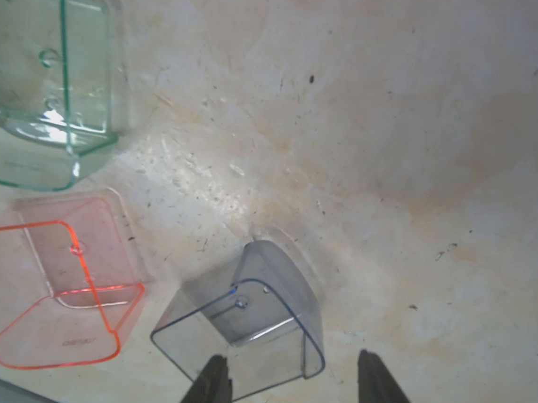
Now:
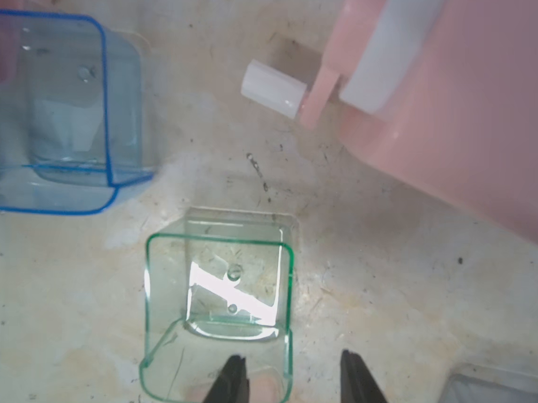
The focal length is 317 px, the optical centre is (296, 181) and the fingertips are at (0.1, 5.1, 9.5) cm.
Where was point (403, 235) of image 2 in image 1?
[247, 38]
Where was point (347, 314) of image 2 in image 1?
[186, 130]
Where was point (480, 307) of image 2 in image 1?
[332, 140]
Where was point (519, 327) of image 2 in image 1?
[372, 169]
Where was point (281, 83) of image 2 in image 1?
out of view
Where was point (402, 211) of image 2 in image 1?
[245, 6]
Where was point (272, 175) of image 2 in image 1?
out of view
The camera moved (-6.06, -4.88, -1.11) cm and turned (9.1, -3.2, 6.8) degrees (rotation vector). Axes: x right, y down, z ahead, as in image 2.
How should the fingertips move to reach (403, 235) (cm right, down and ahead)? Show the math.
In image 1: (247, 38)
Lens distortion: small
Corrected for the turn = (247, 38) rotated by (-9.1, 3.2, -6.8) degrees = (254, 101)
Parallax in x = 254 − 403 = -149 px
Pixels from centre = 254 − 296 = -42 px
Depth = (focal length × move right − pixels from centre × move ahead) ÷ parallax = (317 × (-6.06) − (-42) × (-1.11)) ÷ (-149) = (-1921.02 − 46.62) ÷ (-149) = -1967.64 ÷ (-149) = 13.2 cm
Right of the camera ≈ 4.5 cm
Down from the camera ≈ 2.1 cm
Offset = (right, down, depth) − fingertips = (4.5, 2.1, 13.2) − (0.1, 5.1, 9.5) = (4.4, -3.0, 3.7) cm
Between the fingers? no
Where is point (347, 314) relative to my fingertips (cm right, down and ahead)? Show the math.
In image 1: (186, 130)
Lens distortion: small
Corrected for the turn = (186, 130) rotated by (-9.1, 3.2, -6.8) degrees = (204, 193)
Parallax in x = 204 − 347 = -143 px
Pixels from centre = 204 − 296 = -92 px
Depth = (focal length × move right − pixels from centre × move ahead) ÷ parallax = (317 × (-6.06) − (-92) × (-1.11)) ÷ (-143) = (-1921.02 − 102.12) ÷ (-143) = -2023.14 ÷ (-143) = 14.1 cm
Right of the camera ≈ 2.3 cm
Down from the camera ≈ 5.5 cm
Offset = (right, down, depth) − fingertips = (2.3, 5.5, 14.1) − (0.1, 5.1, 9.5) = (2.2, 0.4, 4.6) cm
Between the fingers? no
